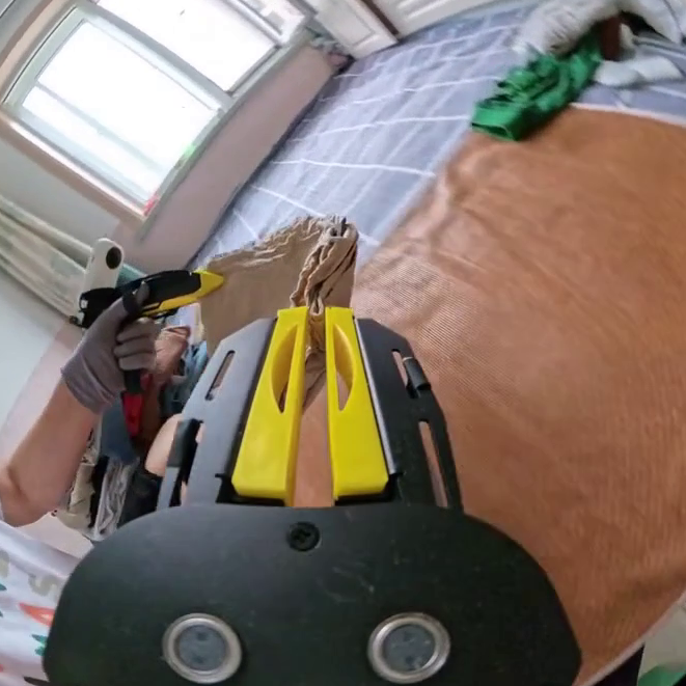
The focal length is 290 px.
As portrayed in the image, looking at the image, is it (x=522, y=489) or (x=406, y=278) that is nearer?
(x=522, y=489)

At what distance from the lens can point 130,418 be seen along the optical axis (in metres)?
0.634

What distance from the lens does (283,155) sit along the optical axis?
1.801m

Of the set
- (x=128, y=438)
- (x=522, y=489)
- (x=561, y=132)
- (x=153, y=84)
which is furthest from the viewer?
(x=153, y=84)

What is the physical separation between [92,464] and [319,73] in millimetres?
2984

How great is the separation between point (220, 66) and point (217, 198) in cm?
134.6

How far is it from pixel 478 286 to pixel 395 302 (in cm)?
16.7

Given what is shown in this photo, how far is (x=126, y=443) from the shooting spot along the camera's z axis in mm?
620

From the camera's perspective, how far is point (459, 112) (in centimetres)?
68.8

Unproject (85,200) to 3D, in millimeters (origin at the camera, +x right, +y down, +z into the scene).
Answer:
(-2012, -1071, 1553)

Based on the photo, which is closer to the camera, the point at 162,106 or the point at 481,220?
the point at 481,220

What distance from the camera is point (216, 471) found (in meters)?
0.063

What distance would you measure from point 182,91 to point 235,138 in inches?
34.44

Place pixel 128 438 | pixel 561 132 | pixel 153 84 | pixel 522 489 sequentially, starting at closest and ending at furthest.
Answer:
1. pixel 522 489
2. pixel 561 132
3. pixel 128 438
4. pixel 153 84

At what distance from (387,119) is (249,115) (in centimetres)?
154.2

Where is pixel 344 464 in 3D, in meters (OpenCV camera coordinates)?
(0.000, 0.029, 0.068)

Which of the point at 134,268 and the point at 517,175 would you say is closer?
the point at 517,175

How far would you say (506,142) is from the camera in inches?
20.36

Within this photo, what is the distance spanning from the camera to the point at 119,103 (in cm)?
155.6

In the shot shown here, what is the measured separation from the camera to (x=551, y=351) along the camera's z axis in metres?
0.339

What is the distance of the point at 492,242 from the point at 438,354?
0.757 feet

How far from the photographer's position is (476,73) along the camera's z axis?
709mm

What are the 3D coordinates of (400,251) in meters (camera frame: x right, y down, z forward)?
(0.129, -0.202, 0.627)
